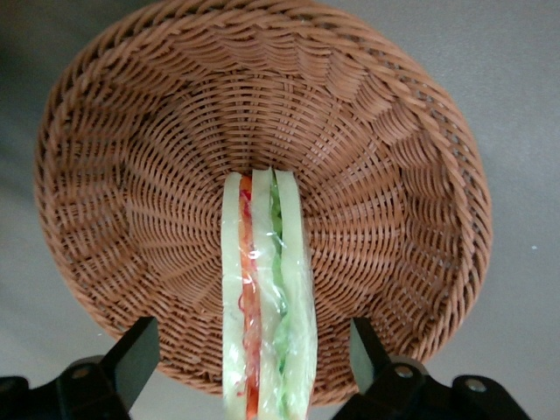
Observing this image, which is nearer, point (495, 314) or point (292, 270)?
point (292, 270)

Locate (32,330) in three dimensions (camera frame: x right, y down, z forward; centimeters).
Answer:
(-27.8, 12.9, 37.5)

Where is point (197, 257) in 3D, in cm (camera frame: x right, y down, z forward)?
(-6.9, 3.5, 27.5)

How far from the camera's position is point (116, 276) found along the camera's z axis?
0.278 metres

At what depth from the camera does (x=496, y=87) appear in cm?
20.5

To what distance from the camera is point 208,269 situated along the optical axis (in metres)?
0.277

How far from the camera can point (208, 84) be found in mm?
218

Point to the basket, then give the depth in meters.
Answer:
(157, 175), 0.249 meters

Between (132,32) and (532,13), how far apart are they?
0.217 meters

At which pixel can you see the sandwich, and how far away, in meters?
[262, 306], 0.191 meters

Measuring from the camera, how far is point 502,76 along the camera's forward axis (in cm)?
20.1

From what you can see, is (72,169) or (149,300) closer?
(72,169)

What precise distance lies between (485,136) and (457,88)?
0.120ft

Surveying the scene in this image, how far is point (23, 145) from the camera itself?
0.273 m

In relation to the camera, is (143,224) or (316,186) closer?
(316,186)

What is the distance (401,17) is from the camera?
0.196 metres

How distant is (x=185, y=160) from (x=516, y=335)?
300mm

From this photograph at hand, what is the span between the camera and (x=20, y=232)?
315mm

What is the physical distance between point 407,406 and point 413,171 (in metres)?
0.150
